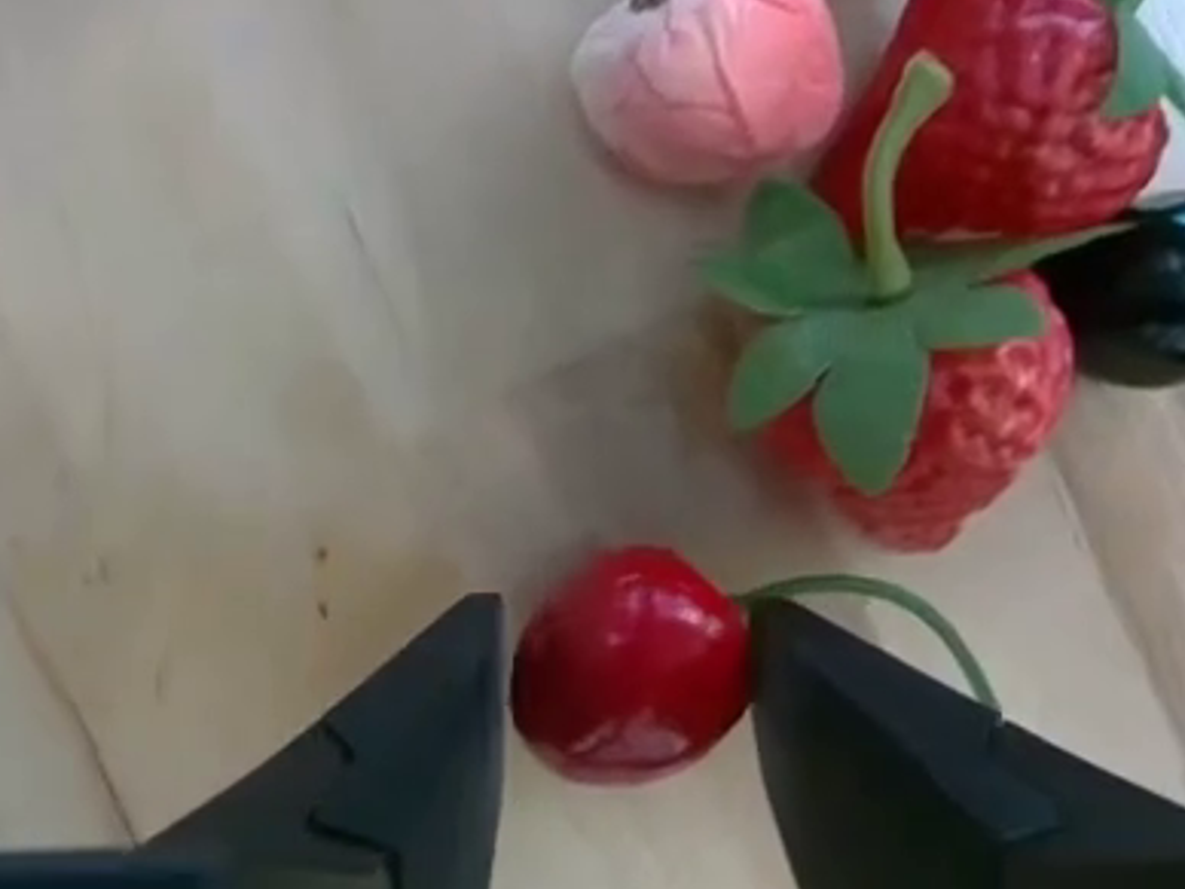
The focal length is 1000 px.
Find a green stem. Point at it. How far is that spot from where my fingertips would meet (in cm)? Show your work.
Where the fingertips would meet: at (654, 638), depth ≈ 10.9 cm
Green stem: at (923, 87), depth ≈ 9.6 cm
Forward = object depth − fingertip depth = 9.6 − 10.9 = -1.3 cm
Right of the fingertips ≈ 2.5 cm
Down from the fingertips ≈ -5.5 cm
Total distance = √(forward² + right² + down²) = √((-1.3)² + 2.5² + (-5.5)²) = 6.2 cm
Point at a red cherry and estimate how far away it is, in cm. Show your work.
Pixel: (633, 658)
Opposite edges: (554, 765), (706, 582)
Size in the image = √((706 − 554)² + (765 − 582)²) = 238 px
Physical size ≈ 2.6 cm
Distance = focal length × physical size / size in the image = 1000 × 2.6 / 238 = 10.9 cm
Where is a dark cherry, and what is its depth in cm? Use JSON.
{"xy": [1168, 291], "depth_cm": 11.1}
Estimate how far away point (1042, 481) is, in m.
0.129
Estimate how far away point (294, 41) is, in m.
0.112
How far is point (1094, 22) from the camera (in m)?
0.097
